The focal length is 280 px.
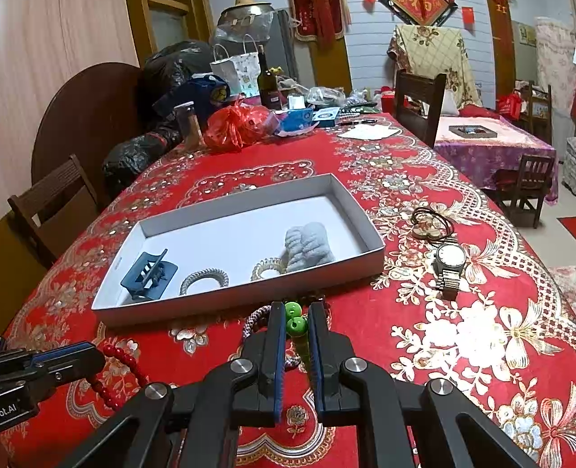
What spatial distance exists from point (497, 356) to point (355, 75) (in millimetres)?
2882

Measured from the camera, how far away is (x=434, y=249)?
0.954 feet

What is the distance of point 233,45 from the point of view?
5.457ft

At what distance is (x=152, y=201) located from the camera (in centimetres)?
59.1

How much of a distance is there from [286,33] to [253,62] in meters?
0.953

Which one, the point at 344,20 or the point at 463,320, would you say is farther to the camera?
the point at 344,20

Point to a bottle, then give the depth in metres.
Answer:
(267, 79), 0.959 metres

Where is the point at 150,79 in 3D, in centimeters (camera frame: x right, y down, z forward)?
(-75.5, -85.6, 122.3)

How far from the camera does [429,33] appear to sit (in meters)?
1.963

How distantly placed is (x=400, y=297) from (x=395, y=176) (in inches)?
11.31

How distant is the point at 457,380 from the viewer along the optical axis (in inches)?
6.39

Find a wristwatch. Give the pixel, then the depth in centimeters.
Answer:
(450, 263), 25.1 centimeters

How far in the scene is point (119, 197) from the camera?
27.12 inches

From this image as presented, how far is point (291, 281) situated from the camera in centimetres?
25.9

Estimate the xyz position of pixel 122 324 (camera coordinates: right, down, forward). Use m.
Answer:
(-0.195, 0.105, 0.273)

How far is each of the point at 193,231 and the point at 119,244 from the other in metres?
0.169

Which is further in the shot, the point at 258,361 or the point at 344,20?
the point at 344,20

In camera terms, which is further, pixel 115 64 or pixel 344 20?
pixel 344 20

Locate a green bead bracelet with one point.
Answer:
[295,324]

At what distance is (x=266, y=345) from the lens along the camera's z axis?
0.287 feet
